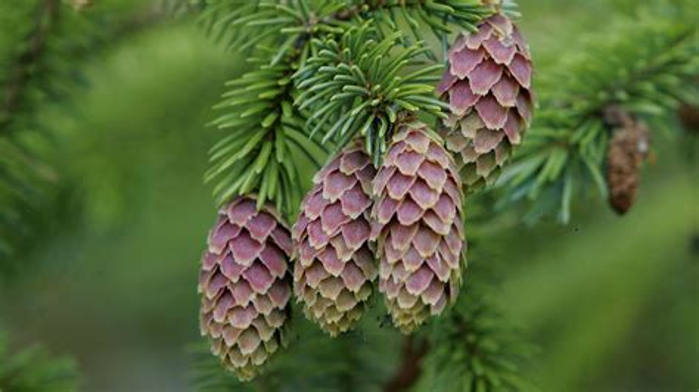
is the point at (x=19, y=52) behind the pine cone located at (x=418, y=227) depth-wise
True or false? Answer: true
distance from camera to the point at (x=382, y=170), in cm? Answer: around 33.9 cm
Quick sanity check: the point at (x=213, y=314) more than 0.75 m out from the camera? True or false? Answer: false
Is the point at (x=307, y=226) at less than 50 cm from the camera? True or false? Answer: true
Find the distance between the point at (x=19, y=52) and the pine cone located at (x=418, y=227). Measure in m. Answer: around 0.167 m
